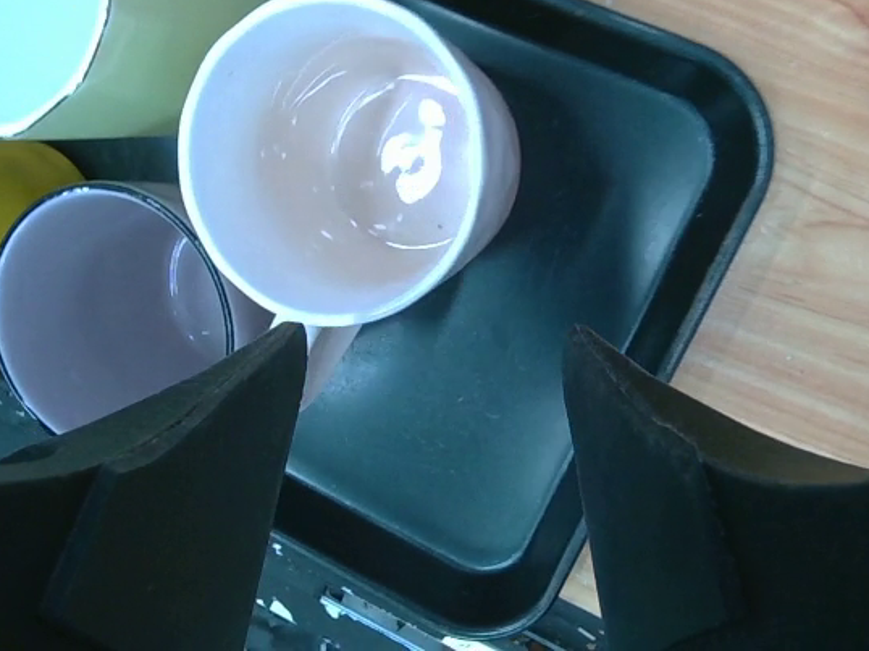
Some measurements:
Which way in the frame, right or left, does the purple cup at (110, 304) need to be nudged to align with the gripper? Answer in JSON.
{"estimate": "right"}

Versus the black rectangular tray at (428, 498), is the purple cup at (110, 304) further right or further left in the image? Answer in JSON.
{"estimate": "left"}

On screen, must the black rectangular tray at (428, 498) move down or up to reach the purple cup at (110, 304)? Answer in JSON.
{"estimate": "up"}

